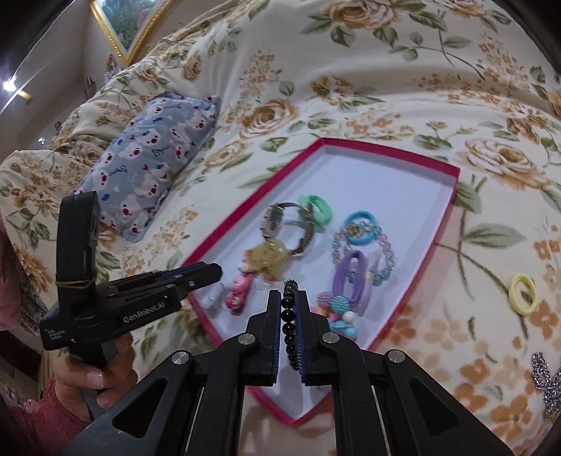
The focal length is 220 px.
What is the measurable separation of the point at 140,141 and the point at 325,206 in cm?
59.8

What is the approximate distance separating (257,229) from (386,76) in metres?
0.446

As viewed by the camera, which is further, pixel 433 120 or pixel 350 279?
pixel 433 120

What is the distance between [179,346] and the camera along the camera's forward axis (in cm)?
19.5

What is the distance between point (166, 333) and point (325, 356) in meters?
0.233

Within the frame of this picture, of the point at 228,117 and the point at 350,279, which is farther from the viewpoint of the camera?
the point at 228,117

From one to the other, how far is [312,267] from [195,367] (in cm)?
15.5

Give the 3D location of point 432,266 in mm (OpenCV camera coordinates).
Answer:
(128, 22, 155)

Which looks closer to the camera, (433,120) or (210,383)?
(210,383)

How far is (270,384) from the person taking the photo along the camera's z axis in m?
0.067

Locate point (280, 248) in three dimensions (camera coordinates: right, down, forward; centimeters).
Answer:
(-0.4, 0.8, 20.6)

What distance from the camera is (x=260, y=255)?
206mm

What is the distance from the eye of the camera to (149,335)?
24.6cm

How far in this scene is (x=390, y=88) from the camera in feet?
1.171

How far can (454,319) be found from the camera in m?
0.117

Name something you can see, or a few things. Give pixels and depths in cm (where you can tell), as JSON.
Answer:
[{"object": "pink charm", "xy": [237, 294], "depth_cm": 20.6}, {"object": "yellow ring band", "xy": [523, 293]}]

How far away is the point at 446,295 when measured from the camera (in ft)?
0.437

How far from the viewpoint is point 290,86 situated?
0.454 meters
